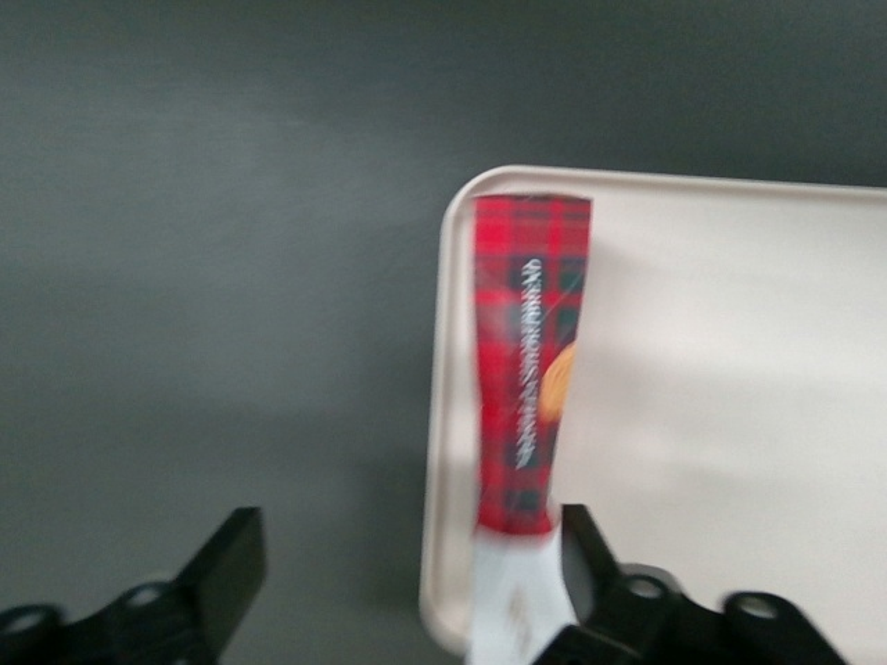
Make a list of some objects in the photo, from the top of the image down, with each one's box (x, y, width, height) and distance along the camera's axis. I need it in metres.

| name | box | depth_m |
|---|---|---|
| white tray | [420, 166, 467, 499] | 0.296 |
| red plaid snack packet | [474, 195, 118, 340] | 0.197 |

